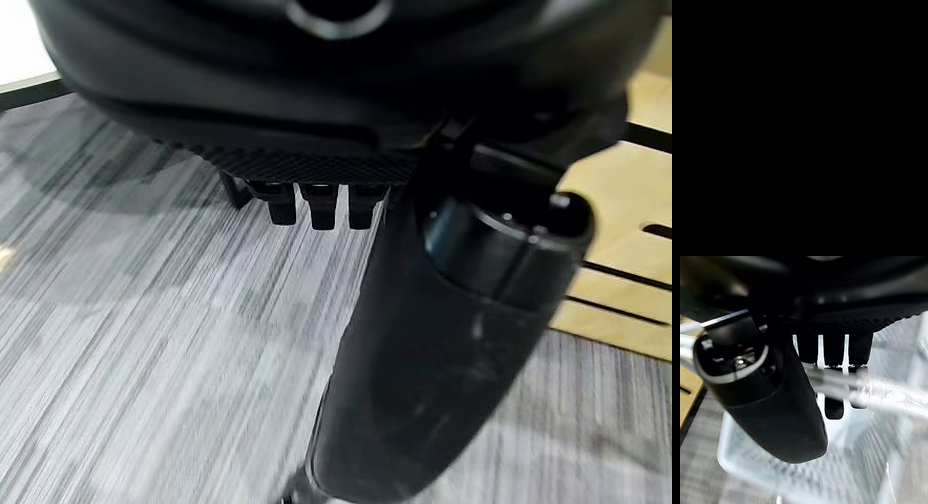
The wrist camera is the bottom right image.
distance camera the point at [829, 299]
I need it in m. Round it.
0.05 m

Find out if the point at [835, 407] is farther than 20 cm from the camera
no

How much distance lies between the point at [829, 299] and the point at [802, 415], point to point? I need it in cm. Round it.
4 cm

